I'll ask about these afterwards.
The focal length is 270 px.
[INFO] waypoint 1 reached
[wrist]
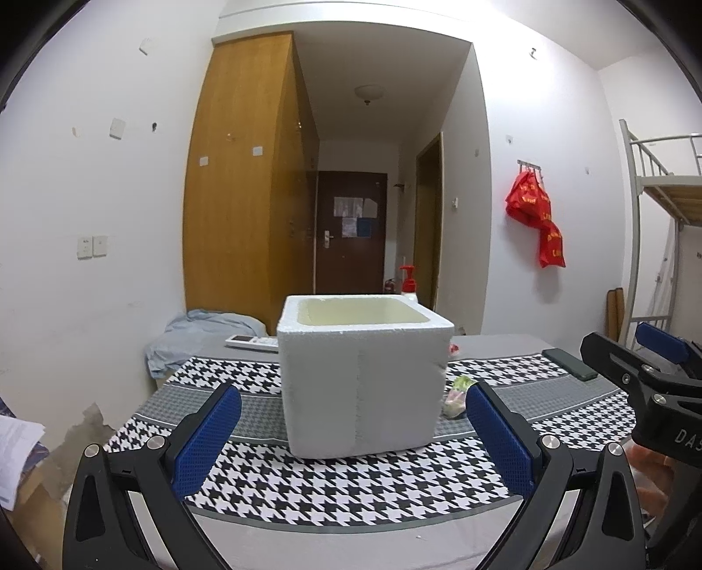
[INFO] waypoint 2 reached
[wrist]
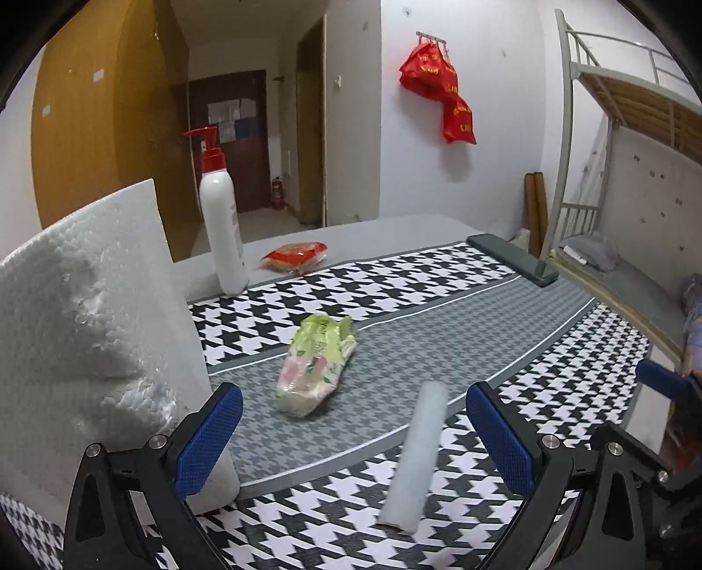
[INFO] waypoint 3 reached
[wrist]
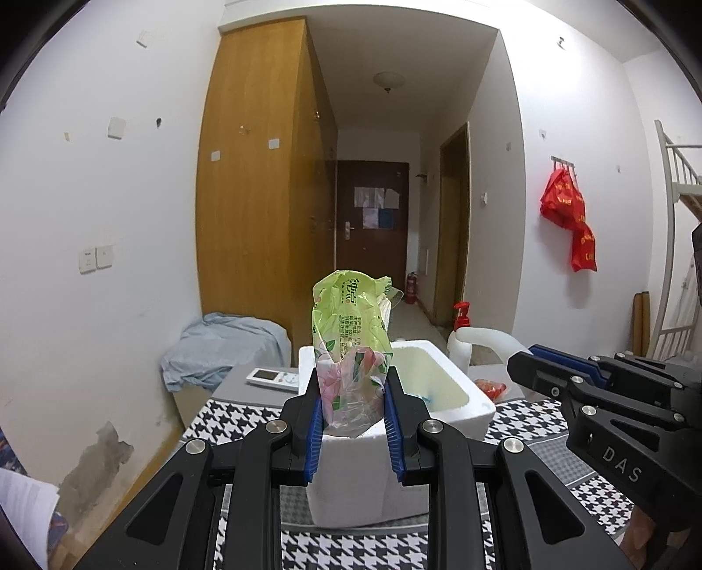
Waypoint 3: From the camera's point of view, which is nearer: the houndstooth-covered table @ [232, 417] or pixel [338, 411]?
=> Pixel [338, 411].
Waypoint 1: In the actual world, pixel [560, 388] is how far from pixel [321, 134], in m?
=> ~4.01 meters.
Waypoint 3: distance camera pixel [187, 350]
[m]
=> ~1.12 meters.
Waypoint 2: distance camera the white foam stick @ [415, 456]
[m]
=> ~0.14 meters.
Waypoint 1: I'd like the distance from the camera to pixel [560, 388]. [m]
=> ~0.39 meters.
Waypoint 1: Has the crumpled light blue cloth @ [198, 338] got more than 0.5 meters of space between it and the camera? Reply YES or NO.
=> YES.
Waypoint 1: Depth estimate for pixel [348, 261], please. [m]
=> ~3.97 meters.
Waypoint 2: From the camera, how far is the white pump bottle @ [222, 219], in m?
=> ~0.25 meters.
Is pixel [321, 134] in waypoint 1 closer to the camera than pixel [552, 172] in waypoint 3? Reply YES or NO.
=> NO.
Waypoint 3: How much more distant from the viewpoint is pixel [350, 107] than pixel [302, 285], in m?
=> ~0.86 meters.
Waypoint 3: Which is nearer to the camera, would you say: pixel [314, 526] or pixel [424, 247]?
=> Pixel [314, 526].
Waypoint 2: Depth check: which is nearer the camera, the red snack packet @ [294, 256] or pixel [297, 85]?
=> The red snack packet @ [294, 256].
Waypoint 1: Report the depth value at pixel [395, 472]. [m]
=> ~0.26 meters.
